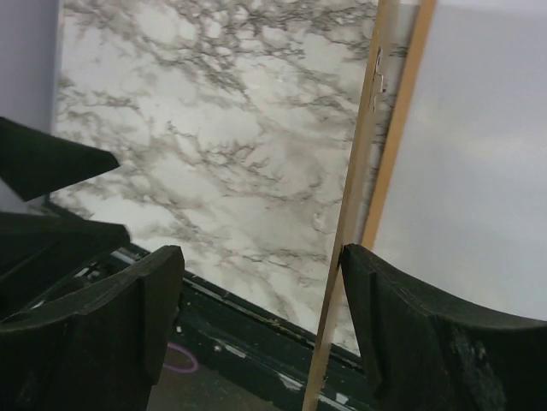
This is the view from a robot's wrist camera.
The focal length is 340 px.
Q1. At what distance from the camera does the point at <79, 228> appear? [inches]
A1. Looks like 7.2in.

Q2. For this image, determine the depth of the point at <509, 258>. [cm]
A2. The camera is 36.9cm from the point at <509, 258>.

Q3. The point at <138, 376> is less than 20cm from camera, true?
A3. Yes.

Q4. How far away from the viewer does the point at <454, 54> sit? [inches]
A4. Roughly 13.9in from the viewpoint.

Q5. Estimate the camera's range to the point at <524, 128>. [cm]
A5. It's roughly 34.2cm from the lens.

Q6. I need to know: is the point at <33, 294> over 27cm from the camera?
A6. No.

